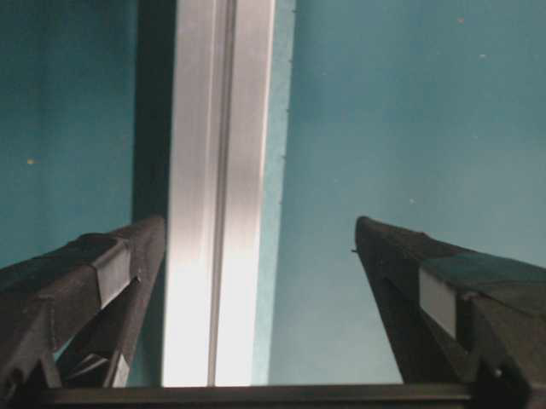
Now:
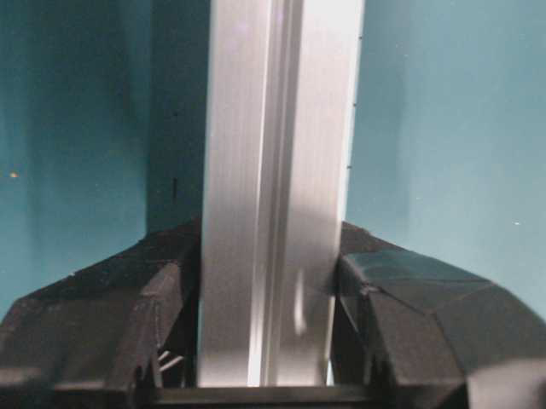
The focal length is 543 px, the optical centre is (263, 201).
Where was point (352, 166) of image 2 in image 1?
[286, 157]
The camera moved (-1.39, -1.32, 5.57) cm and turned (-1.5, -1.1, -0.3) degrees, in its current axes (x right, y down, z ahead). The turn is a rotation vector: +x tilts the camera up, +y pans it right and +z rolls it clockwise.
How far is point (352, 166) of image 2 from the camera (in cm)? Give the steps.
Match in image 1: (286, 157)
Lens distortion: small
With the camera's turn undone = (286, 157) rotated by (1.5, 1.1, 0.3) degrees = (297, 143)
Parallax in x = 297 - 352 = -55 px
Pixels from centre = 297 - 263 = 34 px
Depth = (focal length * move right - pixels from centre * move ahead) / parallax = (543 * (-1.39) - 34 * 5.57) / (-55) = (-754.77 - 189.38) / (-55) = -944.15 / (-55) = 17.2 cm
